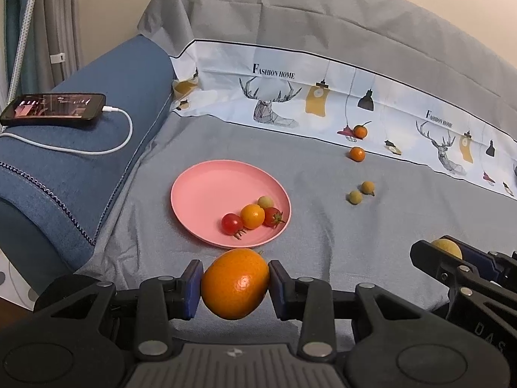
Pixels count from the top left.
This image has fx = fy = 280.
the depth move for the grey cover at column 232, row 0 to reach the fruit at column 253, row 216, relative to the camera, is closer
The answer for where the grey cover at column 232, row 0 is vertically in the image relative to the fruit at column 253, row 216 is up.
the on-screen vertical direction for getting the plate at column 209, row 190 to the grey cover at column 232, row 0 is up
